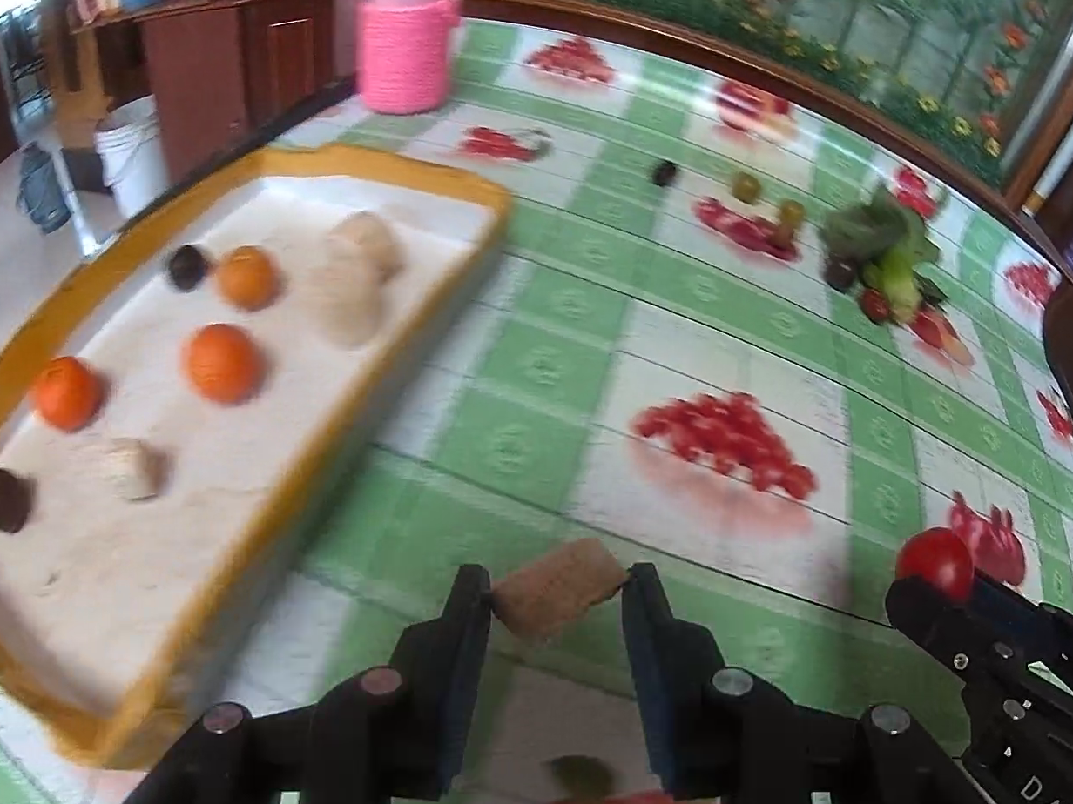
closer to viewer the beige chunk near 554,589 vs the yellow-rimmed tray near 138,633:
beige chunk
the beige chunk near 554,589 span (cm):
2.8
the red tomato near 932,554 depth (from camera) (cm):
14.0
